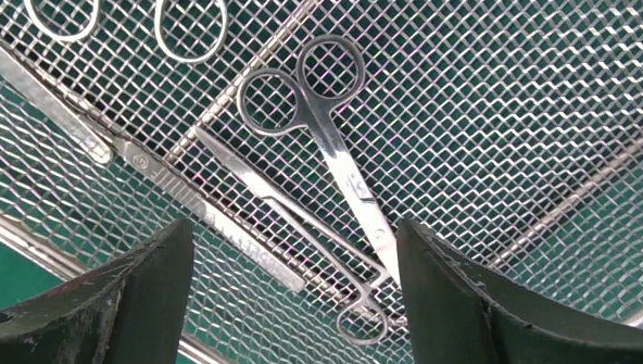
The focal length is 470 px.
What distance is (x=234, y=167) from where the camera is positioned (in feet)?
0.659

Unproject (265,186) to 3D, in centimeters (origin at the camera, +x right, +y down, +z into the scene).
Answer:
(-2.5, 0.2, 20.6)

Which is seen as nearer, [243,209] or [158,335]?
[158,335]

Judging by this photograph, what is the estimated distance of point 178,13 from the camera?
0.175 m

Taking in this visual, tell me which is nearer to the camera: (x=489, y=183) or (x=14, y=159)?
(x=14, y=159)

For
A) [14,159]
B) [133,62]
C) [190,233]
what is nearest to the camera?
[190,233]

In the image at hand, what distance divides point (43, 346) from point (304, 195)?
0.154m

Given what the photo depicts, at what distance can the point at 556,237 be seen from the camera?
0.766 feet

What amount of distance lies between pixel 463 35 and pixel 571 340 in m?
0.154

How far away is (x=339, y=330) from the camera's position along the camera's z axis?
0.787ft

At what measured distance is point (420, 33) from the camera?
0.610 ft

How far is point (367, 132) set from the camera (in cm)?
20.2

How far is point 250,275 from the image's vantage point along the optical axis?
0.218 metres

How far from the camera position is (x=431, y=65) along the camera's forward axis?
0.193 metres

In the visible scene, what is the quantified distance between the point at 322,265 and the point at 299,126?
7.3 centimetres

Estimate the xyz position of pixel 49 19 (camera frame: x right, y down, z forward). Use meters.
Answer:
(-0.102, -0.061, 0.170)

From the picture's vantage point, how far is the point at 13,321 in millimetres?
71

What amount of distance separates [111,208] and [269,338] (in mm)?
84

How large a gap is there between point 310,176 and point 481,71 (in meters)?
0.086

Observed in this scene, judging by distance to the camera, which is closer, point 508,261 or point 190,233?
point 190,233

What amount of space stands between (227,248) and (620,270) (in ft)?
0.572

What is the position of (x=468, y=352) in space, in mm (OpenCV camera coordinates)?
(27, 31, 87)

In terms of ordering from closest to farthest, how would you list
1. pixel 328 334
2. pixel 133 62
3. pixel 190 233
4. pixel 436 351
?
pixel 436 351 < pixel 190 233 < pixel 133 62 < pixel 328 334
